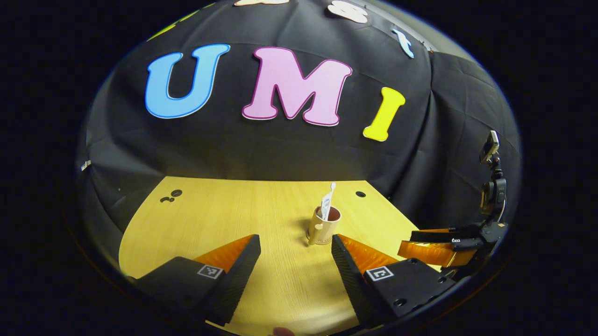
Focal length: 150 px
> How far does the camera sit from the spot at column 245, row 101?
Approximately 41.4 centimeters
> Say how far the spot at column 271, row 180 is from the spot at column 222, row 92.
Approximately 46.1 centimeters
> Estimate the distance from the camera to the spot at column 271, row 180.
Approximately 66.4 centimeters
> I'd like the distance from the camera to the spot at column 290, row 59.
Approximately 35.8 centimeters
> By what amount is the spot at column 394, row 178 deeper than the spot at column 341, row 220?
Approximately 34.1 centimeters
